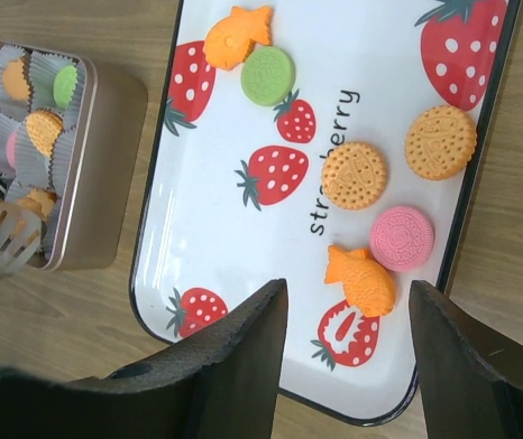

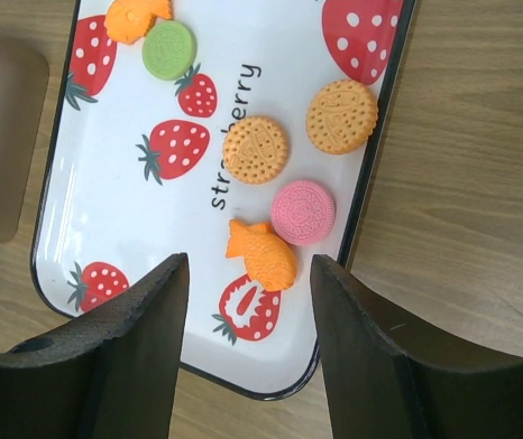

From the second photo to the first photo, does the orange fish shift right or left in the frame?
right
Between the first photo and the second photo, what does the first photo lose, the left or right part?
right
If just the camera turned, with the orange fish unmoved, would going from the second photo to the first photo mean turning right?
no
